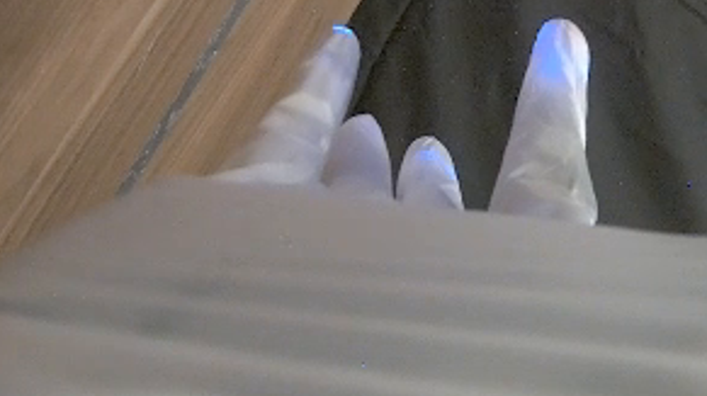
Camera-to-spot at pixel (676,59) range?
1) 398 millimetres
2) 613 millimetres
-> 2
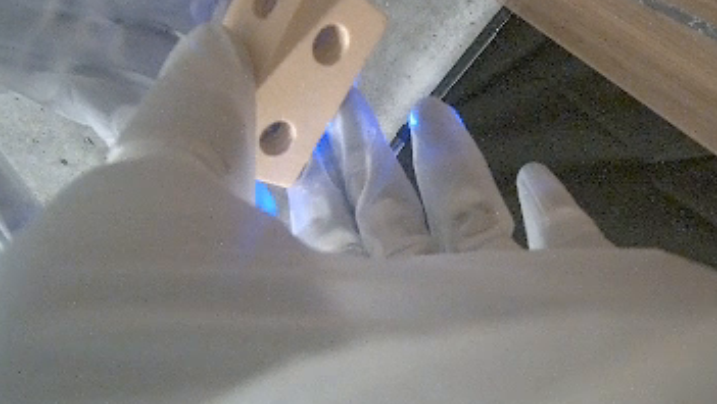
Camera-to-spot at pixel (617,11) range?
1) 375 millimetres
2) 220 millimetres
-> 1
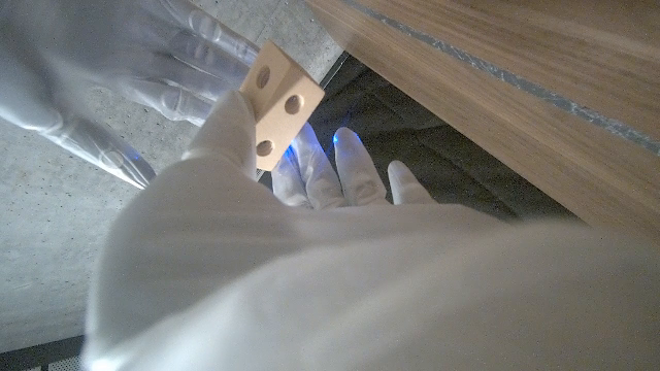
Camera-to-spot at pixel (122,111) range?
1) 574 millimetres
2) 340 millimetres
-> 1
